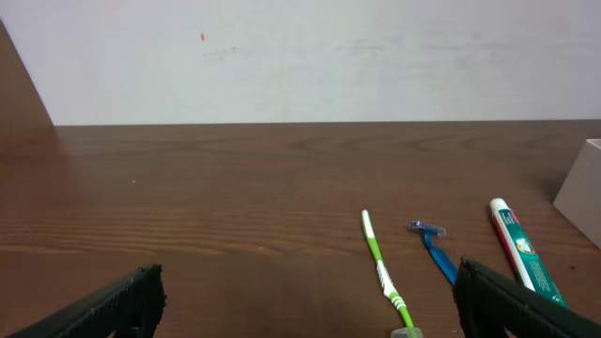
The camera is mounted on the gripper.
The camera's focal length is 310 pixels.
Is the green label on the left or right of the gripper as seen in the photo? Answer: Right
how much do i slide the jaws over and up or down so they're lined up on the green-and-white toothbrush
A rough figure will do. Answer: 8 cm right, 14 cm down
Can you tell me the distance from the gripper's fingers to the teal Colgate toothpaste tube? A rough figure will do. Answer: 29 cm
